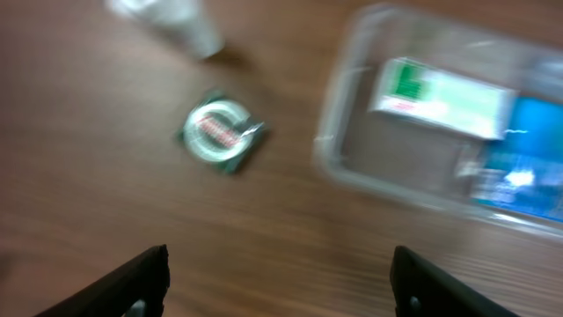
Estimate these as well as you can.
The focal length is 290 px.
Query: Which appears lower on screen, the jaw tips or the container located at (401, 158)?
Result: the jaw tips
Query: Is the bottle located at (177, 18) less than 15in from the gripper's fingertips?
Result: yes
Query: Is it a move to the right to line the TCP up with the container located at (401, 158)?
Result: yes
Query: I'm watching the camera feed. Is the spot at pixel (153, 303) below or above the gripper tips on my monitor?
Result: below
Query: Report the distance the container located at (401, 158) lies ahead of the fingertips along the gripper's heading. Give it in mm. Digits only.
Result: 207
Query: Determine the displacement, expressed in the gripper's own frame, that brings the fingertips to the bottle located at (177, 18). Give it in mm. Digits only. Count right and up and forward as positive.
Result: -75, 73, 158
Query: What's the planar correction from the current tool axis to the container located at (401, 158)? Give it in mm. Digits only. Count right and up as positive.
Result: 130, -62
